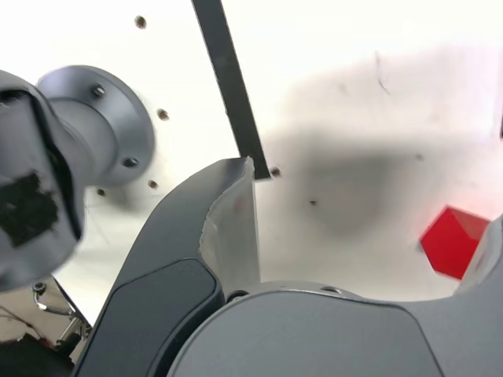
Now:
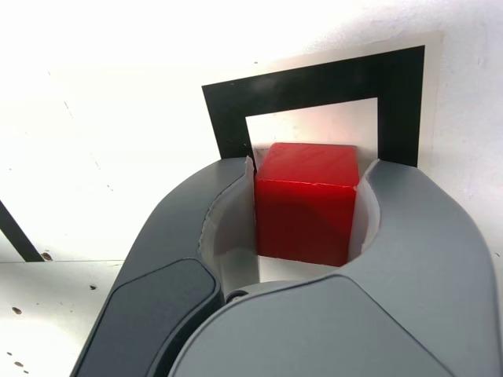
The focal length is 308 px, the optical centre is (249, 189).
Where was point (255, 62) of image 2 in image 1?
out of view
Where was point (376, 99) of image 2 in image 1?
out of view
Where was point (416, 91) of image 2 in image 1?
out of view
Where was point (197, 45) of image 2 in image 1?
out of view
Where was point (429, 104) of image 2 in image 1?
out of view
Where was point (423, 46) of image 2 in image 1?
out of view
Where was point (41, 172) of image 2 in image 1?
[311, 75]
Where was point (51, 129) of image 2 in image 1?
[343, 26]
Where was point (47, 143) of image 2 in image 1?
[332, 42]
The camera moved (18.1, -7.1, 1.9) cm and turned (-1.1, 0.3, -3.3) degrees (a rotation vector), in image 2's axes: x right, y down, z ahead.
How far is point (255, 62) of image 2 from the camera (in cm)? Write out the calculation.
In image 1: out of view, so can't triangulate
Depth by eye: about 13.9 cm
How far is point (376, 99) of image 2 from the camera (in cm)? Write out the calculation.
In image 1: out of view, so can't triangulate
Depth by eye: about 13.7 cm
